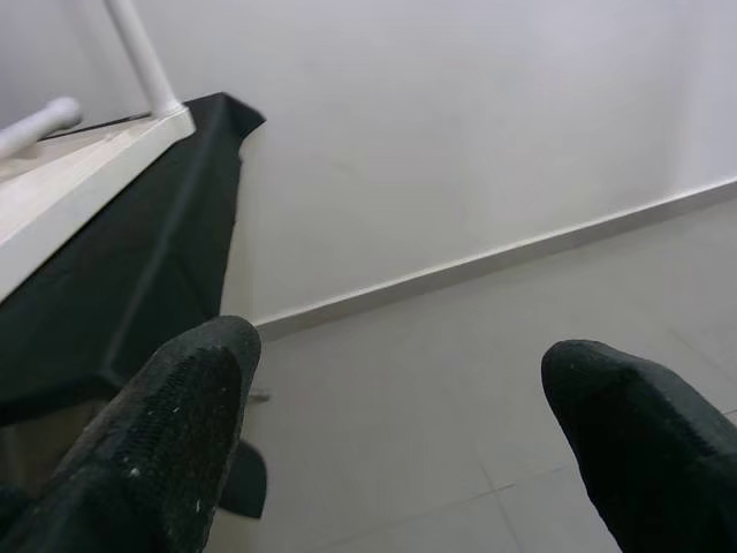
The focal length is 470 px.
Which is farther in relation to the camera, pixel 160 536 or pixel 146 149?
pixel 146 149

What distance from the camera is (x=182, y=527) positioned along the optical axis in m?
0.066

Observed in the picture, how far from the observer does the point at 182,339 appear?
82 mm

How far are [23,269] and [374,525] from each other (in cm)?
73.4

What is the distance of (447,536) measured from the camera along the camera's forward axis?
848 mm

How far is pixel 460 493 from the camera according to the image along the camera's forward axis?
2.971ft

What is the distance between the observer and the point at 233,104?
0.956 m

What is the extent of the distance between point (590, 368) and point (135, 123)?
860 mm

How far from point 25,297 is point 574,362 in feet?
1.427

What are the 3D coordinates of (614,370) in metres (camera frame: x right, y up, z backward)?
(0.042, -0.016, -0.081)

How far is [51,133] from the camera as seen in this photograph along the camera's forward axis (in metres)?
0.807

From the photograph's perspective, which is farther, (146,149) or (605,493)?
(146,149)

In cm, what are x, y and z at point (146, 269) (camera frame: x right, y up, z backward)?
(-18.3, 0.5, -38.1)

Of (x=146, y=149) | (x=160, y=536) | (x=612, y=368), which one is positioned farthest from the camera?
(x=146, y=149)

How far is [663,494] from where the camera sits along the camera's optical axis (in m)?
0.066

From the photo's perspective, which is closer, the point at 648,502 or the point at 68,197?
the point at 648,502

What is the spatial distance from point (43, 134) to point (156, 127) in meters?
0.241

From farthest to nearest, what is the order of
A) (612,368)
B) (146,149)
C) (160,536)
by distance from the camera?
(146,149) > (612,368) > (160,536)

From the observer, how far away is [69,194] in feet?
1.612

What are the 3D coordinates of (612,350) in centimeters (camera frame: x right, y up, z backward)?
(4.7, -1.5, -9.1)

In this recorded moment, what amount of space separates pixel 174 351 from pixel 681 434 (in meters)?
0.077

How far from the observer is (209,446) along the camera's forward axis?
74 millimetres
